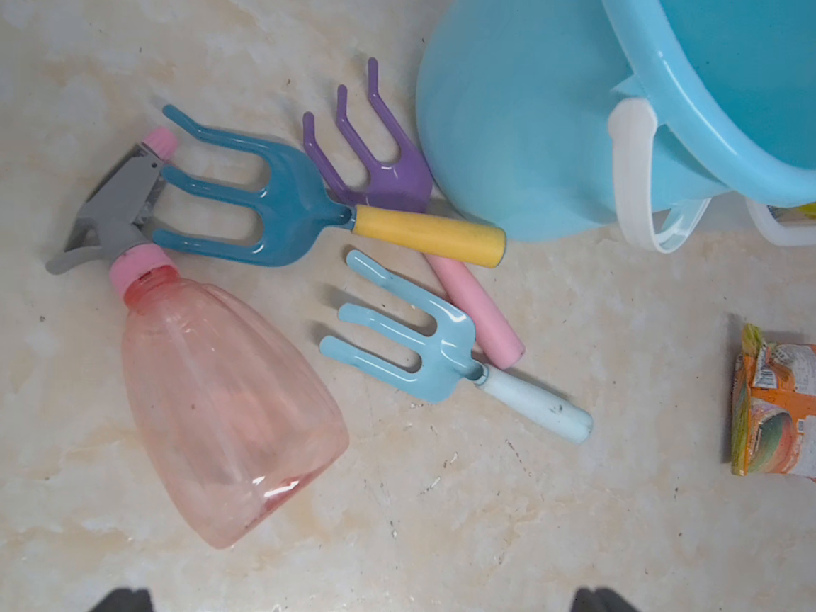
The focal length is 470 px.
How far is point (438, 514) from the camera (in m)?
0.322
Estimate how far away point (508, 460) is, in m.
0.348
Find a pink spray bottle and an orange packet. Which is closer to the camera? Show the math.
Pink spray bottle: pixel (239, 421), depth ≈ 20.0 cm
Orange packet: pixel (787, 373), depth ≈ 43.8 cm
Depths: 20.0 < 43.8
Answer: pink spray bottle
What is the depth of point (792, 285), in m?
0.514
